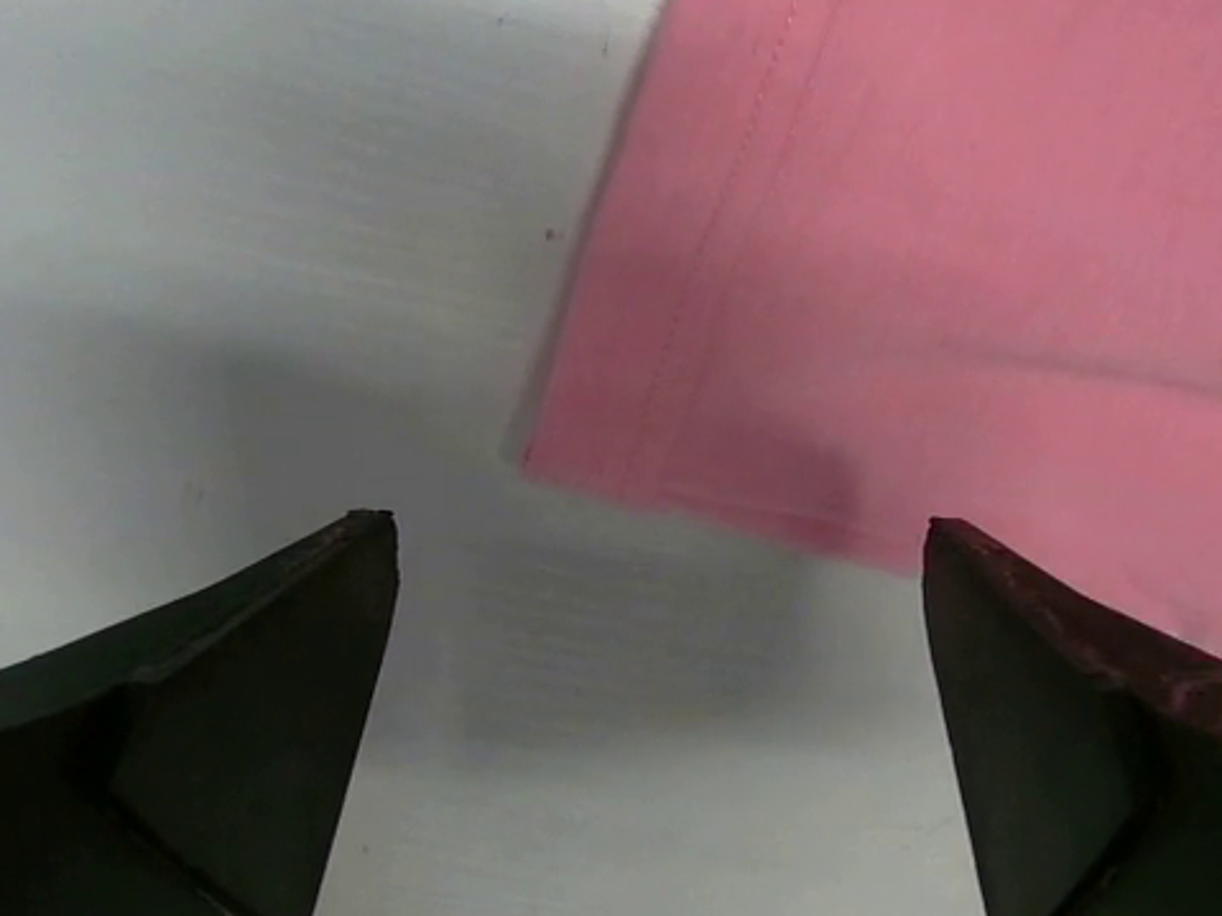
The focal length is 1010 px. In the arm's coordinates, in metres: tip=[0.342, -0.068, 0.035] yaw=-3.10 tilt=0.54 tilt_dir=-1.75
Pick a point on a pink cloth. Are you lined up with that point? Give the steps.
Pink cloth: pixel (1062, 200)
Where the gripper would land: (640, 469)
Error right in the image ≈ 0.069 m
Error up in the image ≈ 0.045 m
Image right, in the arm's axes = (cos(yaw), sin(yaw)) = (cos(-3.10), sin(-3.10)) = (-0.999, -0.042)
Image up, in the arm's axes = (-sin(yaw), cos(yaw)) = (0.042, -0.999)
Move = error right × image right + error up × image up = 0.069 × (-0.999, -0.042) + 0.045 × (0.042, -0.999) = (-0.067, -0.048) m
Target = tip + move = (0.342, -0.068) + (-0.067, -0.048) = (0.275, -0.116) m
Distance to move = √((-0.067)² + (-0.048)²) = 0.082 m
Lined up (within 0.02 m)? 0.082 ≥ 0.02, so no
